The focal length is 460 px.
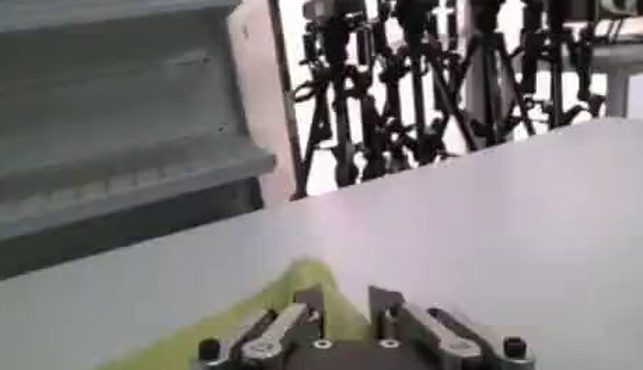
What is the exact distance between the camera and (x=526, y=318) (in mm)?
300

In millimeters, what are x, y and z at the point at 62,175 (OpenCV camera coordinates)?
(-619, -22, 1096)

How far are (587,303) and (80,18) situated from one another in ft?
2.91

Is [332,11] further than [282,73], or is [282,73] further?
[332,11]

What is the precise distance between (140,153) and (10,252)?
1.320 ft

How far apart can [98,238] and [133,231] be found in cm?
8.8

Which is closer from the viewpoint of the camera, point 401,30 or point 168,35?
point 168,35

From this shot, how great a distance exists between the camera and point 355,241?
438 millimetres

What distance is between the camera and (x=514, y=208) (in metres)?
0.46

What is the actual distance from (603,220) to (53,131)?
3.978 feet

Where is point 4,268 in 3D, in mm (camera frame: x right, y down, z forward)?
(-795, 209, 1147)

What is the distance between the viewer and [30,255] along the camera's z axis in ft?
3.82

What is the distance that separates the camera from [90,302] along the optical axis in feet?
1.29

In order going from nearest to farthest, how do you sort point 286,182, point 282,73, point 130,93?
point 282,73, point 130,93, point 286,182

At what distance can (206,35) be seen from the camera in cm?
126.3

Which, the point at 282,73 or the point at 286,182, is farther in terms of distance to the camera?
the point at 286,182

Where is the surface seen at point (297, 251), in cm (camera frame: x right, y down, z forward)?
(-2.2, 6.2, 43.1)

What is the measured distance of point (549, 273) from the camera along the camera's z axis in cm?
34.5

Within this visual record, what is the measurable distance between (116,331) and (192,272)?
0.09 metres

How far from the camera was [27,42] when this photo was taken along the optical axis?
1106 mm

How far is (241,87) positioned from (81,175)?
488mm

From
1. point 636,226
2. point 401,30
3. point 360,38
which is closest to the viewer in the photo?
point 636,226

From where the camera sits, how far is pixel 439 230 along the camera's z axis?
43.5 cm
